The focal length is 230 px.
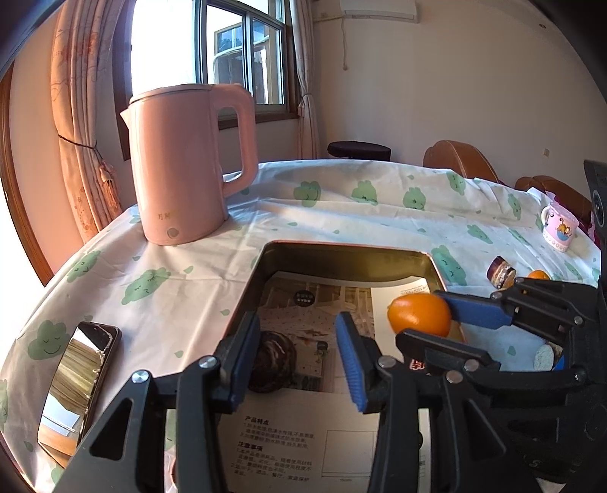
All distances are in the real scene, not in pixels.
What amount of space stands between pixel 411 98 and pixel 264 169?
233.4 cm

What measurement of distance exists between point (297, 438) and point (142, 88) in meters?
1.318

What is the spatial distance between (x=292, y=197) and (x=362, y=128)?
7.565 ft

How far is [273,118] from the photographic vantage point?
1.657 metres

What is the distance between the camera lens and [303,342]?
0.170 m

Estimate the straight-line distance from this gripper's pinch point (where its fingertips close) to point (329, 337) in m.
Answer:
0.056

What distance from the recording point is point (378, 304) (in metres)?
0.197

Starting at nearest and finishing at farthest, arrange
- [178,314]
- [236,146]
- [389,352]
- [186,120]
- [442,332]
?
[442,332] → [389,352] → [178,314] → [186,120] → [236,146]

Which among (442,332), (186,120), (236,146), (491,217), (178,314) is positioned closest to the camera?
(442,332)

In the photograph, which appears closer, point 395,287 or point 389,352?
point 389,352

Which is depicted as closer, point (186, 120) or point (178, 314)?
point (178, 314)

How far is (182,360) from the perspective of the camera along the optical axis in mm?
154

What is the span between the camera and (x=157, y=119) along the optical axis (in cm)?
20.2

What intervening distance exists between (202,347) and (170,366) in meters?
0.032

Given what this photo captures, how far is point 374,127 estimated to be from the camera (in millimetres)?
2073

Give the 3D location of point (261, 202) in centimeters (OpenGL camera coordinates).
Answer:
(-5.7, 9.2, -36.1)

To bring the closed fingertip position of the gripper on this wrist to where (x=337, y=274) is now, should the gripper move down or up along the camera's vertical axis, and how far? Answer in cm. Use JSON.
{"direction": "up", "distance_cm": 2.0}

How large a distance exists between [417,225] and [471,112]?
2475 mm

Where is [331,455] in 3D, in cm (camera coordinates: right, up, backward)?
(2.0, -11.6, -10.0)

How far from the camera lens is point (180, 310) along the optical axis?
19.7 centimetres

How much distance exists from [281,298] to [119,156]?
3.149ft

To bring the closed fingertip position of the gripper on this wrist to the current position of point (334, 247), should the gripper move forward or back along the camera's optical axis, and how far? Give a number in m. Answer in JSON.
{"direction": "forward", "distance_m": 0.068}

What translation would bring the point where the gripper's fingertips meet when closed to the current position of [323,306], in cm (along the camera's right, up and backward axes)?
(2.3, -0.7, -6.9)

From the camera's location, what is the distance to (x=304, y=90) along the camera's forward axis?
1.818 metres

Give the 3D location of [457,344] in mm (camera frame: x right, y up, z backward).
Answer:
(76, -41, -86)

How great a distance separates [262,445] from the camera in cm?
10.6

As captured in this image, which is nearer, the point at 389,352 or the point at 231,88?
the point at 389,352
